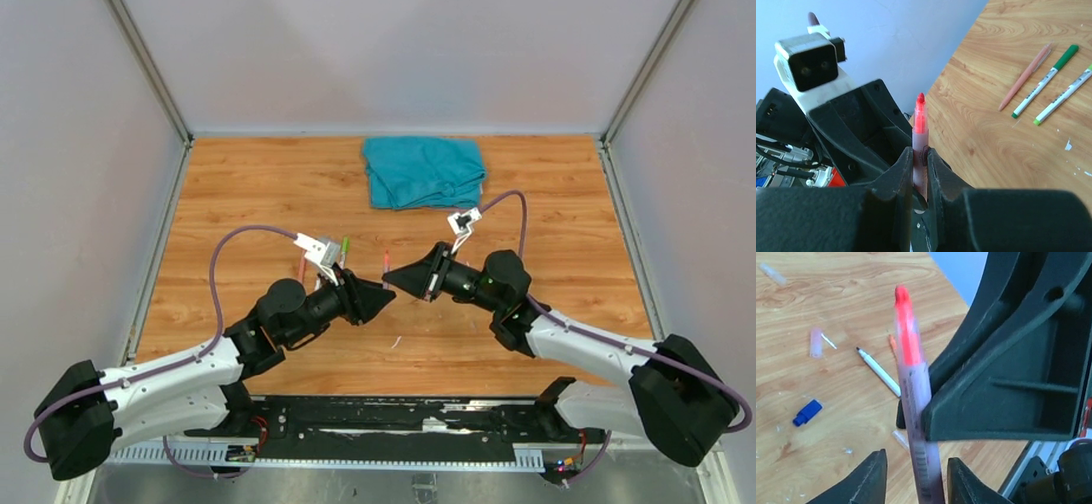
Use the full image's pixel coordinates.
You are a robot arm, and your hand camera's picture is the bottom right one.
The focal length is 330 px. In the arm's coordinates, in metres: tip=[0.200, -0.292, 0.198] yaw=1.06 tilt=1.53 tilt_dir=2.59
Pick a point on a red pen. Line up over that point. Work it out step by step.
Red pen: at (916, 383)
Going straight down, the gripper lands at: (915, 461)
Gap right in the picture: about -0.027 m
Gap up in the picture: about 0.005 m
Picture right, in the arm's axes = (cos(yaw), sin(yaw)) = (cos(1.06), sin(1.06)) = (0.489, 0.872)
Picture up, in the arm's axes = (-sin(yaw), cos(yaw)) = (-0.872, 0.489)
Move = gap right * picture right + gap up * picture up = -0.027 * (0.489, 0.872) + 0.005 * (-0.872, 0.489) = (-0.018, -0.021) m
New position = tip + move = (0.200, -0.292) + (-0.018, -0.021) = (0.182, -0.313) m
Length of the move = sqrt((-0.018)^2 + (-0.021)^2) = 0.028 m
Lined up before the move (within 0.02 m)? 0.028 >= 0.02, so no
